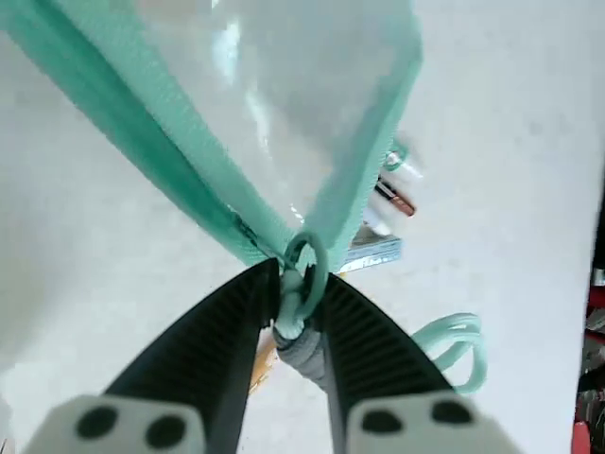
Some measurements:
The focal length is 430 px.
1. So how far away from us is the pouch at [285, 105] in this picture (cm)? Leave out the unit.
24.5
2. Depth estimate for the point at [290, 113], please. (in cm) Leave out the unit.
24.8
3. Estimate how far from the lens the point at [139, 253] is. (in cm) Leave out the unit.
23.9
